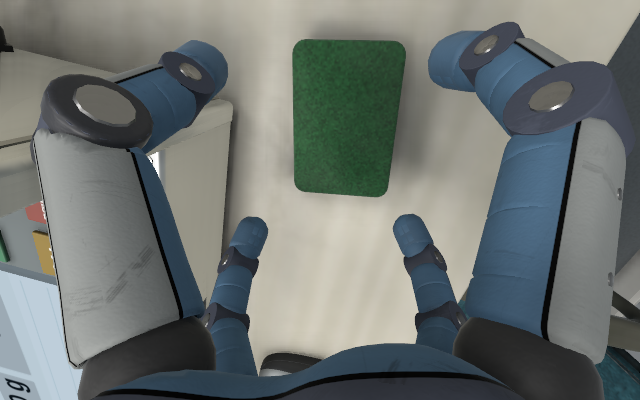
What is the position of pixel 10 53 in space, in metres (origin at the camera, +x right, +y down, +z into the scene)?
(-0.206, -0.098, 0.190)

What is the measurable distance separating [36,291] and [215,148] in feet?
0.506

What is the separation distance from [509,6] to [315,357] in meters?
0.349

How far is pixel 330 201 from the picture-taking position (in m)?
0.237

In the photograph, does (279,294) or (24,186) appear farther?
(279,294)

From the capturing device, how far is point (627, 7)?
0.529 ft

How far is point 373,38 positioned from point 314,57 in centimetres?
4.8

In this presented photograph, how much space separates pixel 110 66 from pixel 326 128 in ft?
0.569

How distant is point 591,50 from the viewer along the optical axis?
172mm

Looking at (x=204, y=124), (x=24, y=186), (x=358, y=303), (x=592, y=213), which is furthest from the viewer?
(x=358, y=303)

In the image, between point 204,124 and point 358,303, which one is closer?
point 204,124

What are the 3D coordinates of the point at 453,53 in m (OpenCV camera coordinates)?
(0.043, -0.047, 0.091)

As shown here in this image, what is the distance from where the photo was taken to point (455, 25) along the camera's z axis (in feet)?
0.575

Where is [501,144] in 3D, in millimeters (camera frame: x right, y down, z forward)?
(128, -39, 201)

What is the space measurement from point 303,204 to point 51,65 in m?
0.192

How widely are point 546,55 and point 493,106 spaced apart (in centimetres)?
1.4

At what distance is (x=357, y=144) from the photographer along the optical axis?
0.182 meters

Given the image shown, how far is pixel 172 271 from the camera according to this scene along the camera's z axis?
1.92 inches

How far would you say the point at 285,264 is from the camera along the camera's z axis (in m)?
0.271

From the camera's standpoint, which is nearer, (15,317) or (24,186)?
(24,186)

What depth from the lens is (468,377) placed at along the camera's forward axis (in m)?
0.029

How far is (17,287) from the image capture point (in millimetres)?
194

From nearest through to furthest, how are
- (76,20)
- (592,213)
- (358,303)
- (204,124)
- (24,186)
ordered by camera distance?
(592,213) → (24,186) → (204,124) → (76,20) → (358,303)
